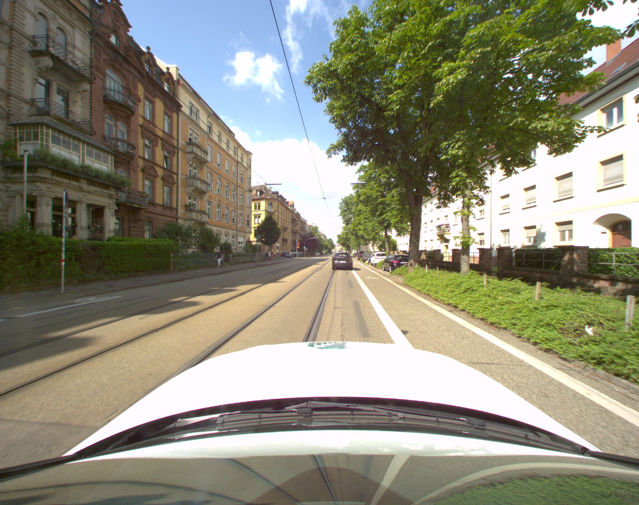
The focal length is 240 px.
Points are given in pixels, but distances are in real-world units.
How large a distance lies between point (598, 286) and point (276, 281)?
1220 cm

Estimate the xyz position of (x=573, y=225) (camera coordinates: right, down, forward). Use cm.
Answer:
(1557, -161, 1494)

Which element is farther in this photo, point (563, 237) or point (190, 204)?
point (190, 204)

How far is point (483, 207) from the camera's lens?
80.4 feet

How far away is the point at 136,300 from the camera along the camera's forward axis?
297 inches

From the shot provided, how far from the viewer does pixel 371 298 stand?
7671mm

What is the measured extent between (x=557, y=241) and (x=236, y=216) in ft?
128

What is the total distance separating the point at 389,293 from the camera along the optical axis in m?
8.80

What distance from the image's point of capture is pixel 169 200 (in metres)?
24.9

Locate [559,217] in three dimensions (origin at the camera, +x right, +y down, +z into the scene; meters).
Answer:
(15.52, -2.19, 15.72)

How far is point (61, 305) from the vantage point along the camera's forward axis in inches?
273

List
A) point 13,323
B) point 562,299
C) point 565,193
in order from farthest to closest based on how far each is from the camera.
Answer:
point 565,193 → point 13,323 → point 562,299

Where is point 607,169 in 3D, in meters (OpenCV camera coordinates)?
(15.51, -4.41, 13.09)

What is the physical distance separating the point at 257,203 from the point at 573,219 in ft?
197

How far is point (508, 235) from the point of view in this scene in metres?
20.9

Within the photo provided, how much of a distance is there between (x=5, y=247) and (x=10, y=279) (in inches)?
43.9

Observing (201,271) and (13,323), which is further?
(201,271)

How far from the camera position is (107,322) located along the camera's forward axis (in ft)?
17.1

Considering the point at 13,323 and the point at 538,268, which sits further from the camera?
the point at 538,268

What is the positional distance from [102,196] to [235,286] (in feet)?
42.9

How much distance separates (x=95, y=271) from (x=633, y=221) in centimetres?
2632

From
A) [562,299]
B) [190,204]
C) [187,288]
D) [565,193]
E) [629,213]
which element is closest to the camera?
[562,299]

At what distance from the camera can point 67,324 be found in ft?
16.5
